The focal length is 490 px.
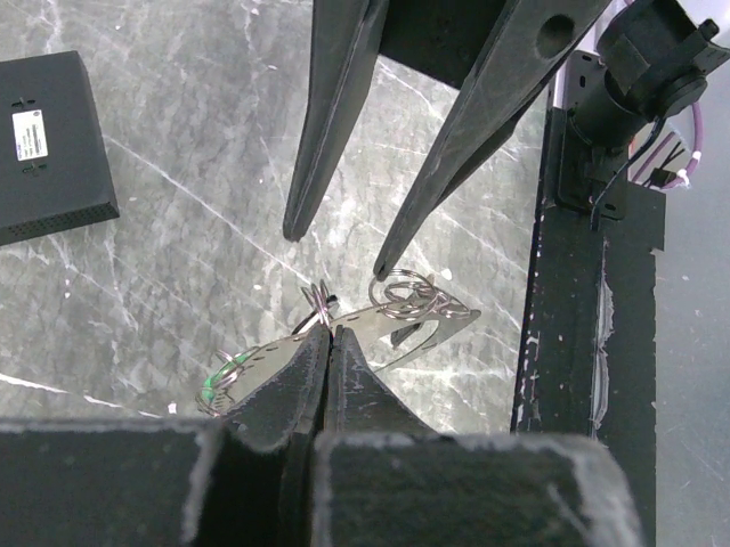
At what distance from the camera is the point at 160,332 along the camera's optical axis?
1.227ft

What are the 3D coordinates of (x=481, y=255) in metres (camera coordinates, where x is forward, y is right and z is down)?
(0.441, 0.104, -0.016)

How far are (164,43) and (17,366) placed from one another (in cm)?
32.1

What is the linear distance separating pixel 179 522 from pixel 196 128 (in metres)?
0.461

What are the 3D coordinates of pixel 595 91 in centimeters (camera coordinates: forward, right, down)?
(46.1, 21.5, -16.9)

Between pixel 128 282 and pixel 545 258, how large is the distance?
357 millimetres

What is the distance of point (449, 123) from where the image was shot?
12.9 cm

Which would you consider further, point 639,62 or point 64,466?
point 639,62

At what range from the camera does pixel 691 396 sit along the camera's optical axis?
1.379 ft

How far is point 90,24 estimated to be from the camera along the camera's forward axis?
46.6 centimetres

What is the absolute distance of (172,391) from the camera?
36.0 centimetres

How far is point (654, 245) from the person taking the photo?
1.535 feet

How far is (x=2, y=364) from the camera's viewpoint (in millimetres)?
348

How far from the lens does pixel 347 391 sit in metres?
0.092

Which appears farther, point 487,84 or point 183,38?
point 183,38

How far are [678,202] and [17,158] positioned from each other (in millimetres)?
596

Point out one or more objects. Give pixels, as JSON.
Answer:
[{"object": "keyring", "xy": [273, 357]}]

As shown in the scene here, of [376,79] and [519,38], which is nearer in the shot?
[519,38]
